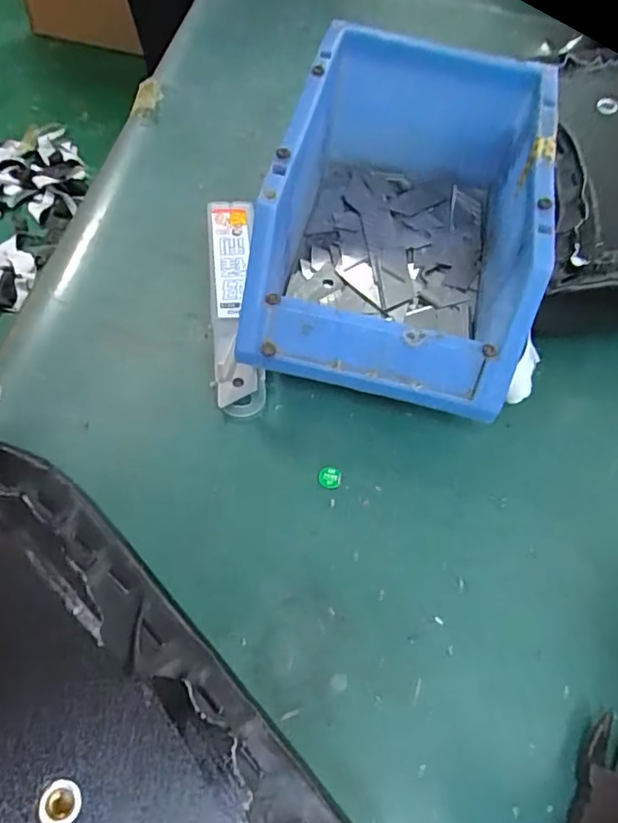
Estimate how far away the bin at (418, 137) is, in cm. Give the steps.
Edge pixels: (452, 48), (369, 395)
Physical span ~ 17.2 cm
Span in pixels = sqrt((452 - 369)**2 + (395 - 48)**2) = 357 px
Focal length ~ 580 px
Depth = focal length * physical span / span in pixels = 580 * 17.2 / 357 = 27.9 cm
